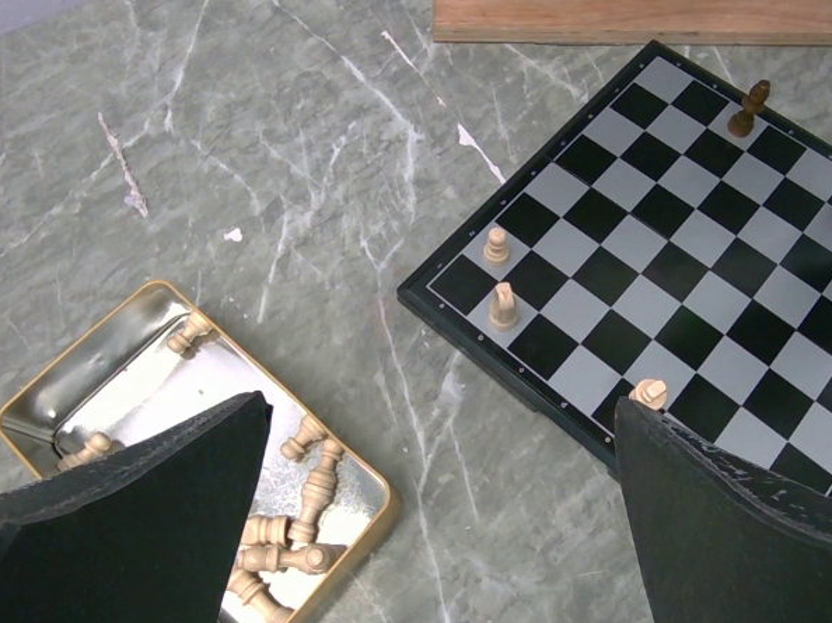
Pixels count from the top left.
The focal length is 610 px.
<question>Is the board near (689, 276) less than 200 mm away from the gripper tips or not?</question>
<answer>No.</answer>
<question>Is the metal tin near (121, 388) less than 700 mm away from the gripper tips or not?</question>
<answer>Yes.</answer>
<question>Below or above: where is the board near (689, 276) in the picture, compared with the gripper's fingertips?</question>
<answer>Above.</answer>
